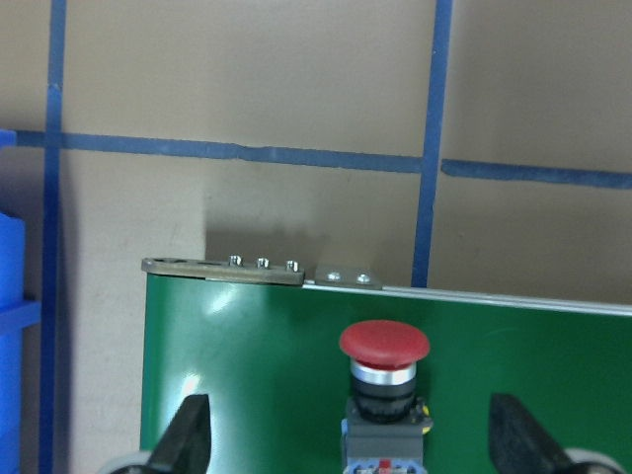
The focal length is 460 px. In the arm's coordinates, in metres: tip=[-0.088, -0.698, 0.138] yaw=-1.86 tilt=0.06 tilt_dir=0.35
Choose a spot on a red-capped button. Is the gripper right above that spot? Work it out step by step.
Red-capped button: at (382, 345)
Spot straight below the gripper: (348, 348)
Gap right in the image ≈ 0.016 m
Gap up in the image ≈ 0.003 m
Image right, in the arm's axes = (cos(yaw), sin(yaw)) = (cos(-1.86), sin(-1.86)) = (-0.285, -0.958)
Image up, in the arm's axes = (-sin(yaw), cos(yaw)) = (0.958, -0.285)
Move = gap right · image right + gap up · image up = 0.016 · (-0.285, -0.958) + 0.003 · (0.958, -0.285) = (-0.002, -0.016) m
New position = tip + move = (-0.088, -0.698) + (-0.002, -0.016) = (-0.090, -0.714) m
Distance to move = √((-0.002)² + (-0.016)²) = 0.016 m
Lined up (within 0.02 m)? 0.016 < 0.02, so yes
